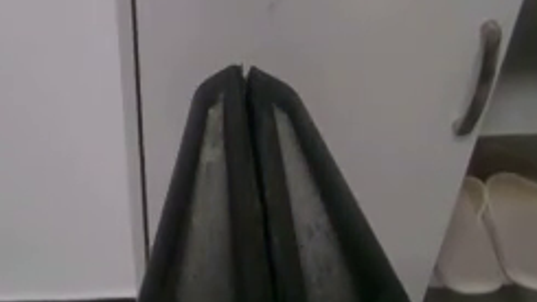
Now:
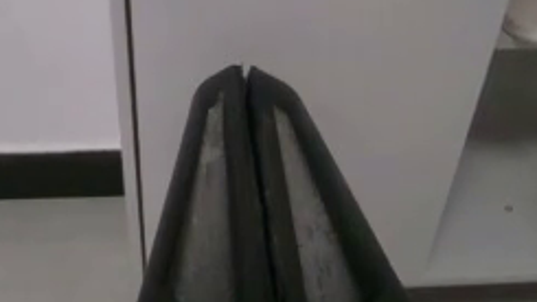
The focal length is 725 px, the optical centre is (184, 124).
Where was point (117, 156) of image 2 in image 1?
[131, 300]
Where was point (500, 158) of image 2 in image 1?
out of view
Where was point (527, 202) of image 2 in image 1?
out of view
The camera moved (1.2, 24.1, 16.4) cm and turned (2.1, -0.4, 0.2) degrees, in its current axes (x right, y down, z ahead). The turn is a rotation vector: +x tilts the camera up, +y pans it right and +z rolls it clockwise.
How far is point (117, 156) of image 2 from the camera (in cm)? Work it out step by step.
In image 1: (131, 300)
Lens distortion: small
Without the rotation = (131, 300) rotated by (-2.1, 0.4, -0.2) degrees = (136, 328)
Parallax in y = 328 - 156 = 172 px
Pixels from centre = 328 - 124 = 204 px
Depth = (focal length · move down - pixels from centre · move ahead) / parallax = (725 · 24.1 - 204 · 16.4) / 172 = (17472.5 - 3345.6) / 172 = 14126.9 / 172 = 82.1 cm
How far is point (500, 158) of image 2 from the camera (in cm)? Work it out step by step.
In image 1: out of view, so can't triangulate
Estimated depth ≈ 71.7 cm
